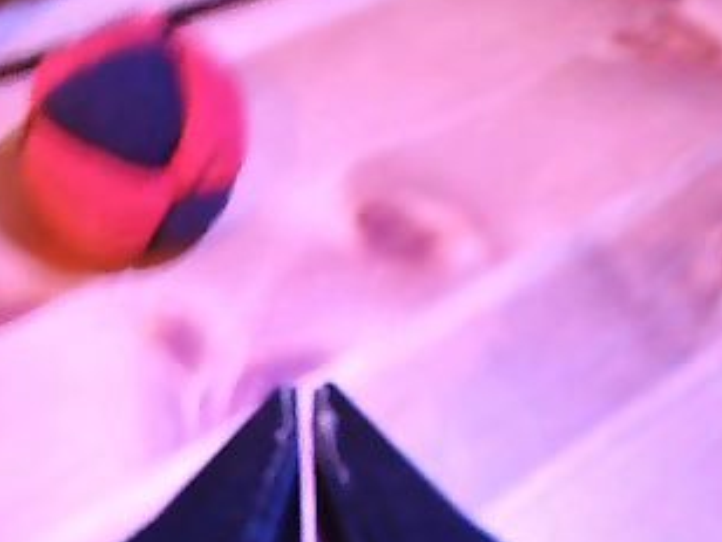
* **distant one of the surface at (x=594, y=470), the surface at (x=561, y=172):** The surface at (x=561, y=172).
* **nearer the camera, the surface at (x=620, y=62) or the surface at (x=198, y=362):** The surface at (x=198, y=362).
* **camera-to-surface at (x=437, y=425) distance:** 261 mm.
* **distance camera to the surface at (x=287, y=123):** 294 mm.
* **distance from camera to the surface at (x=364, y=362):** 264 mm.
